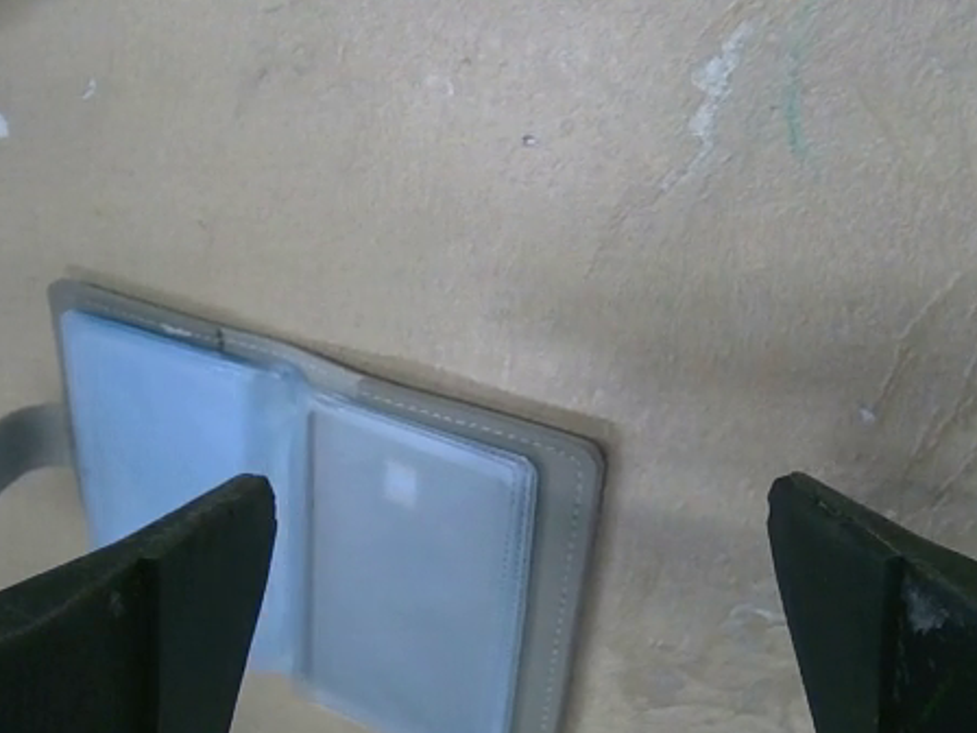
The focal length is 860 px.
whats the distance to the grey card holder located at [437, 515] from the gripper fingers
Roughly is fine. 5 centimeters
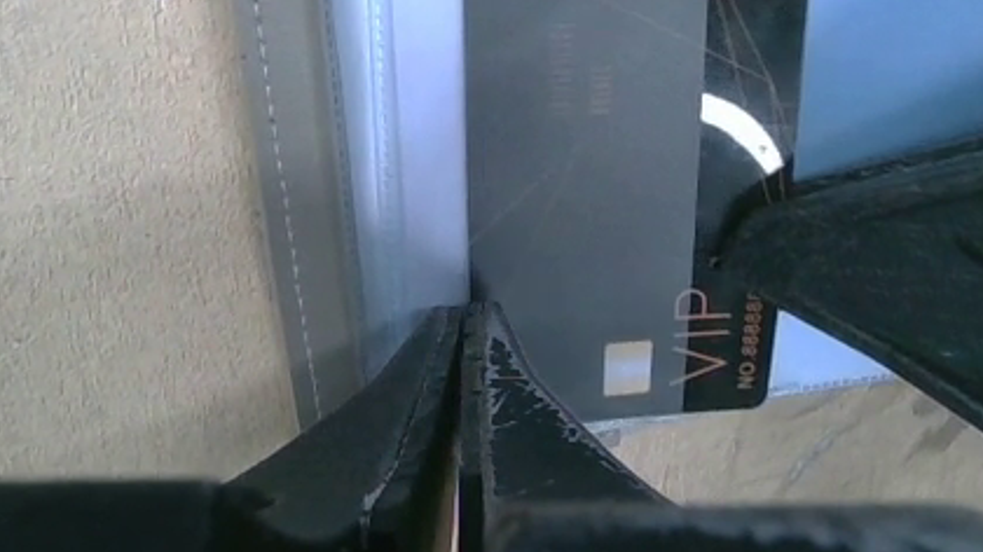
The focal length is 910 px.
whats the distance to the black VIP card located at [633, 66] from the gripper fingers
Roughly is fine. 5 centimeters
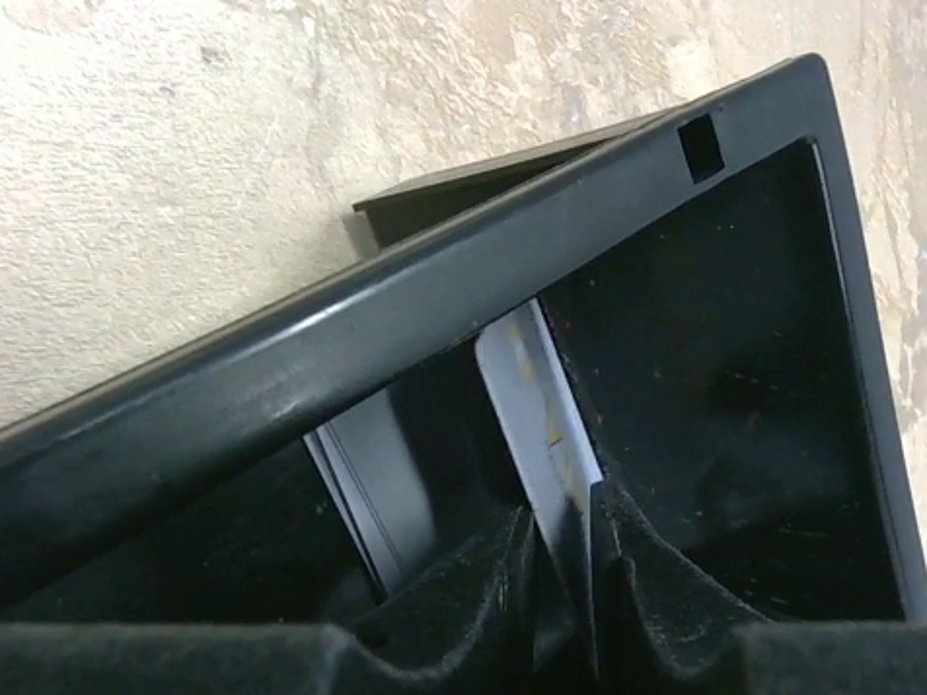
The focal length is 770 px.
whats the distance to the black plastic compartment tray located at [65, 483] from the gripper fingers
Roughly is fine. 10 centimeters
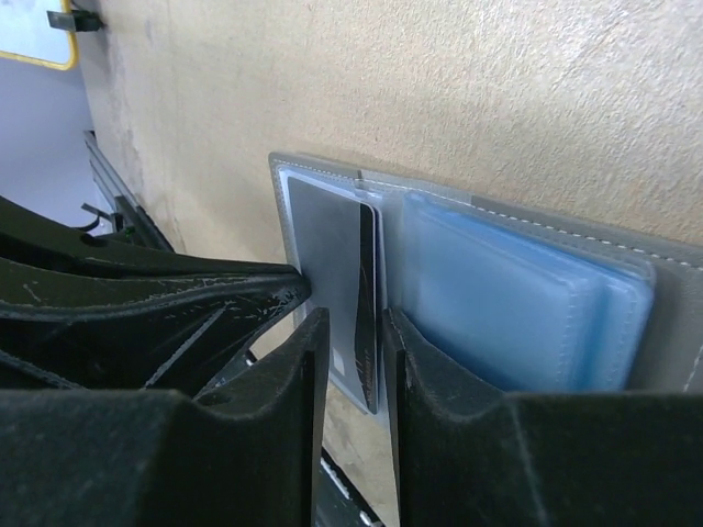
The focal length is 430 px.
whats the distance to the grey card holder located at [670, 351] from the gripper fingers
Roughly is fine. 9 centimeters
